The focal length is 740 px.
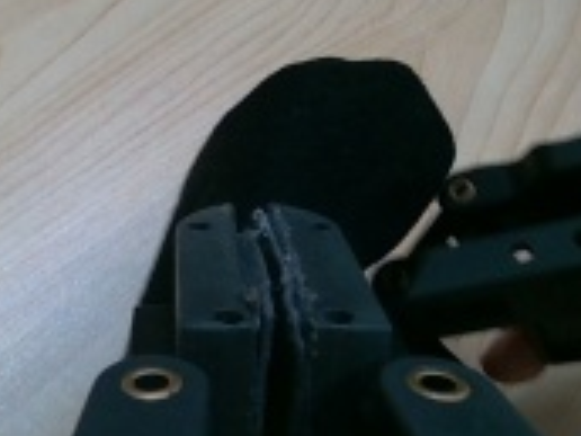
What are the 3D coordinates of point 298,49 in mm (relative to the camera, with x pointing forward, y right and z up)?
(266, 2, 60)

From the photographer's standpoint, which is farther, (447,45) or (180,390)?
(447,45)

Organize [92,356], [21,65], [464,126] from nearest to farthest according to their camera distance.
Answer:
1. [92,356]
2. [21,65]
3. [464,126]

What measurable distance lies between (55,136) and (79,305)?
0.057 m

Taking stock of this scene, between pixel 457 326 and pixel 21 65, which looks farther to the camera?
pixel 21 65

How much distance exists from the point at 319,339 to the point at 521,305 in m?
0.075

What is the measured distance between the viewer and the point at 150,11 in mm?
254

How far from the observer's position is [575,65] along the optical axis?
312mm

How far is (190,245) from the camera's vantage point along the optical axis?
93mm

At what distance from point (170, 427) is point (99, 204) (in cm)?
14.1

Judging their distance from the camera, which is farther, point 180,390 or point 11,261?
point 11,261

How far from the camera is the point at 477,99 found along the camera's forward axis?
0.279 metres

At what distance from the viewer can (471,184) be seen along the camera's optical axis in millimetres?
144

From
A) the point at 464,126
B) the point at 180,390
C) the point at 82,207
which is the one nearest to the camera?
the point at 180,390

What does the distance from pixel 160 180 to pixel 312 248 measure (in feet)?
0.412

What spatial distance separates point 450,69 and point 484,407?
0.231 m

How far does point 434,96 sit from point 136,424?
0.227m

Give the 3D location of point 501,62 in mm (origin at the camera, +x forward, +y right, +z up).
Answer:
(298, 80, 60)

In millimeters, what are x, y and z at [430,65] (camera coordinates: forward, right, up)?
(282, 50, 56)

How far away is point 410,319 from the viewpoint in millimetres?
143

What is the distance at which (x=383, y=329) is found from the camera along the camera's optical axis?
7.9cm

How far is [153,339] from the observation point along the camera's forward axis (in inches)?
3.38

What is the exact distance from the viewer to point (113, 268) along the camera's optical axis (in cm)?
18.7
